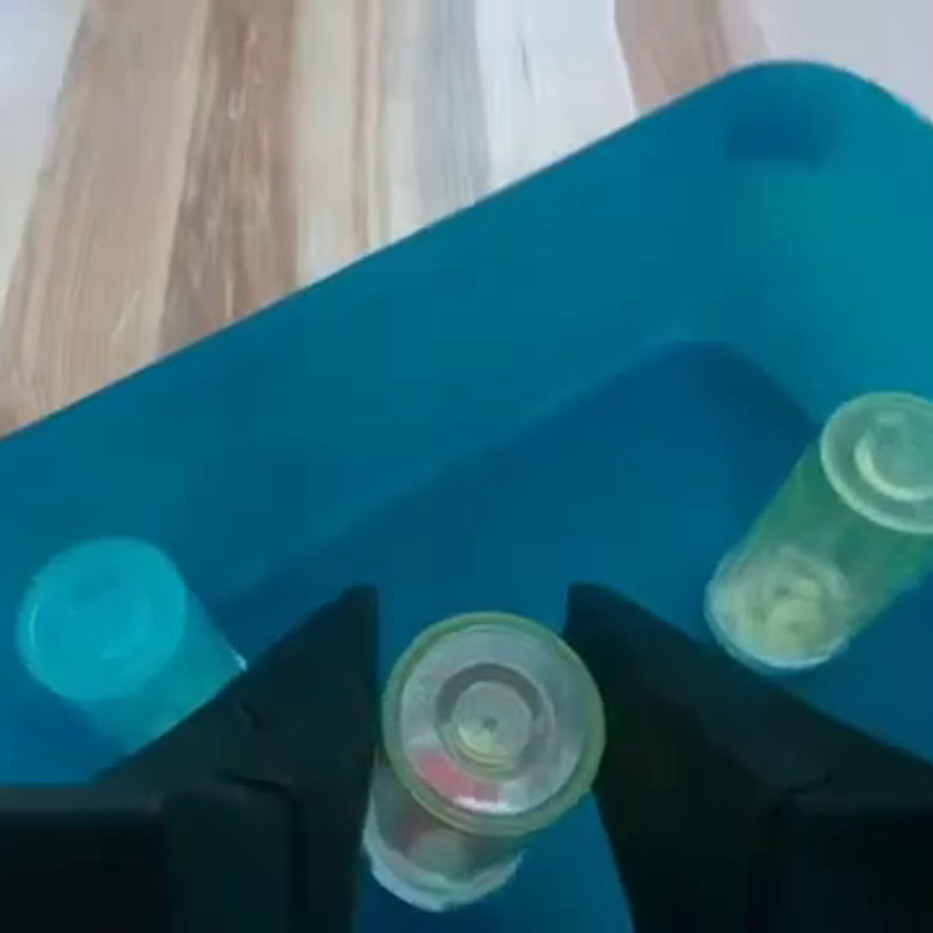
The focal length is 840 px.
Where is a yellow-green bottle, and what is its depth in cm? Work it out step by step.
Pixel: (851, 527)
Endpoints: (784, 484), (911, 587)
Apparent size = sqrt((911 - 784)^2 + (587 - 484)^2) = 164 px
Real size: about 2.3 cm
Distance from the camera = focal length * real size / apparent size = 840 * 2.3 / 164 = 11.8 cm
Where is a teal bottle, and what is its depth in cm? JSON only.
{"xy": [104, 625], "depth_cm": 10.9}
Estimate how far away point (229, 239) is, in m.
0.226
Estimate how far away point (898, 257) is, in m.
0.150
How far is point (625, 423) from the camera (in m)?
0.187
